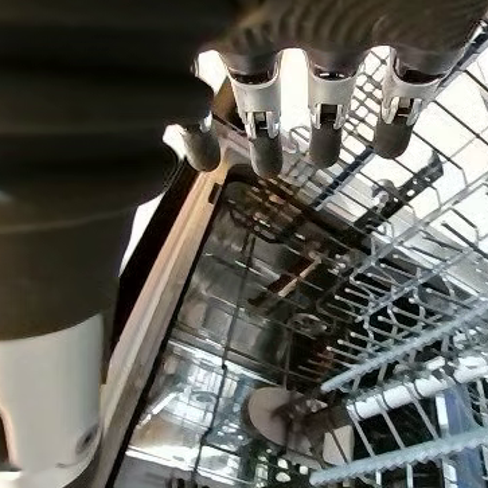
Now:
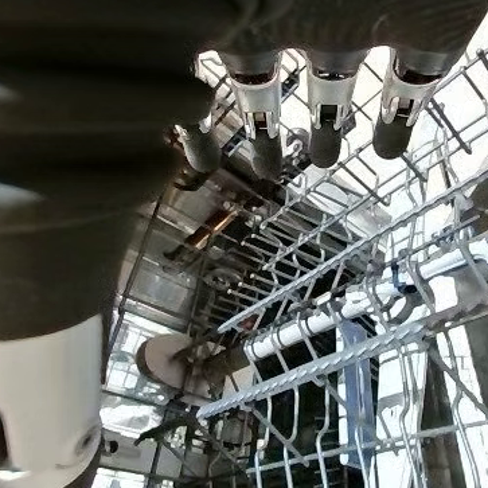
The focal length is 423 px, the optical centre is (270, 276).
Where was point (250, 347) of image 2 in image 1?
[353, 406]
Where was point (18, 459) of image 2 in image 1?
on the gripper
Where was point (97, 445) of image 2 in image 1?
on the gripper
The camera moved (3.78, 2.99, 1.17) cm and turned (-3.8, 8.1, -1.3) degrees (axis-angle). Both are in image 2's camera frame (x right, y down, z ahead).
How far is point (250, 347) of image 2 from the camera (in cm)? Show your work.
In image 1: (353, 406)
Lens distortion: small
With the camera's turn undone = (353, 406) rotated by (3.8, -8.1, 1.3) degrees = (289, 375)
Shift in x = 289 - 250 = 39 px
Pixels from centre = 289 - 270 = 19 px
Depth = (focal length × move right - pixels from centre × move ahead) / shift = (423 × 3.78 - 19 × 1.17) / 39 = (1598.94 - 22.23) / 39 = 1576.71 / 39 = 40.4 cm
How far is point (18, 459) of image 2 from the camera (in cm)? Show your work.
In image 1: it moves with the camera, so can't triangulate
Estimated depth ≈ 8.4 cm
